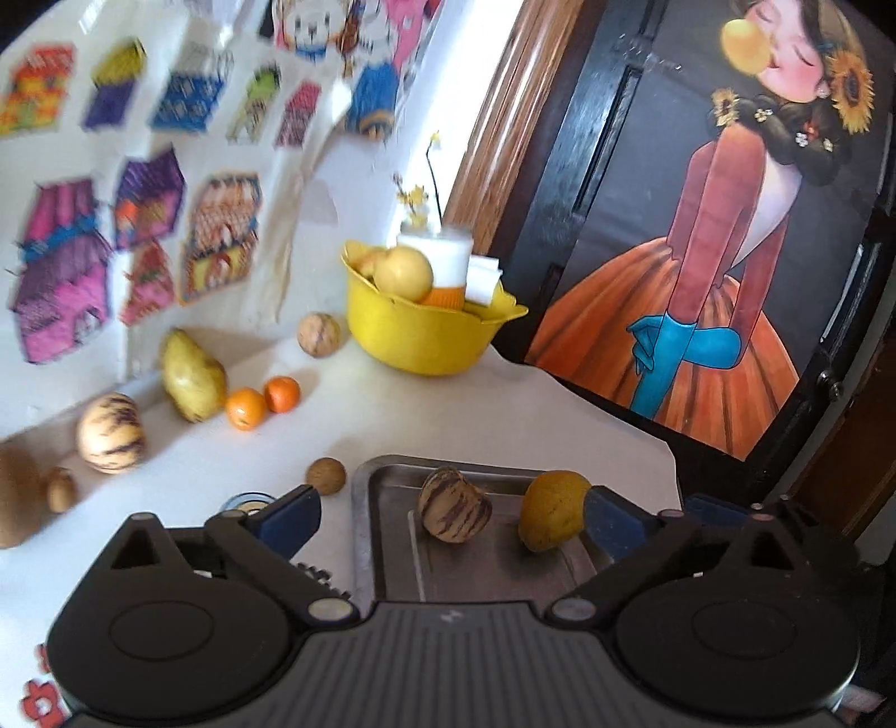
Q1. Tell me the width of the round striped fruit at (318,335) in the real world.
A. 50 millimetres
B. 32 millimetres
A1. A.

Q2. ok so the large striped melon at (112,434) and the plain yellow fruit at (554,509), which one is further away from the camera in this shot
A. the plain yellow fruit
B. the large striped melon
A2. A.

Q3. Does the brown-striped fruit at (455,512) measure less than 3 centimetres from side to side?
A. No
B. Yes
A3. A.

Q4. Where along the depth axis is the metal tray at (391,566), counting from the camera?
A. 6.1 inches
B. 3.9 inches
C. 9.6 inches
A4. C.

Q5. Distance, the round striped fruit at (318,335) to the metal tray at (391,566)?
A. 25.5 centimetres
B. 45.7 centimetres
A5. A.

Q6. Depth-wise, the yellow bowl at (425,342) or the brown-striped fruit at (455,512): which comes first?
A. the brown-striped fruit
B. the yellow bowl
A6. A.

